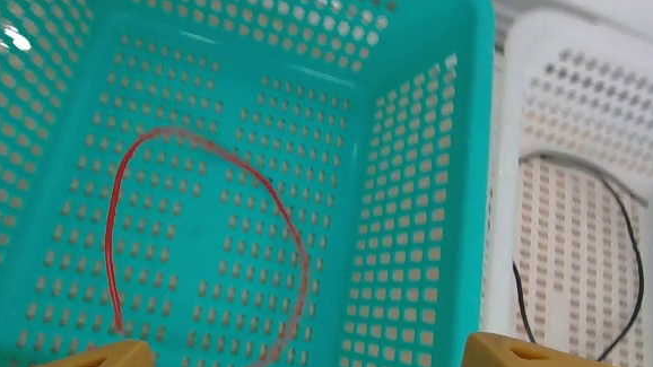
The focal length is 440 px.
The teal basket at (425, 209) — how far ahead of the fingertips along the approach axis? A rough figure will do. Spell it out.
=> fifteen centimetres
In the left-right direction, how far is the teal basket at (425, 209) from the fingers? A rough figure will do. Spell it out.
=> right by seven centimetres
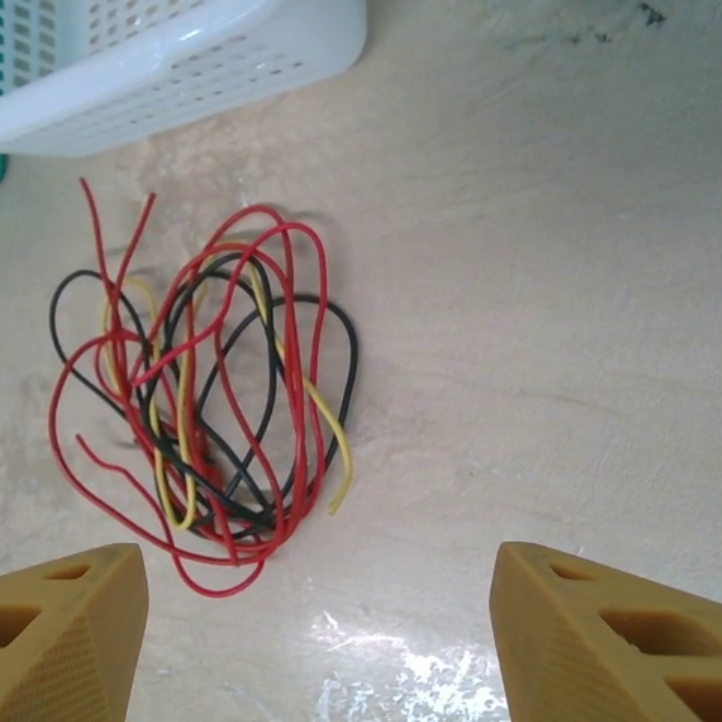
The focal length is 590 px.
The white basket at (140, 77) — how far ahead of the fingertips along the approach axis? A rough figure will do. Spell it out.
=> fourteen centimetres
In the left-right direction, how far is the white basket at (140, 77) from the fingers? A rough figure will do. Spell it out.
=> left by six centimetres
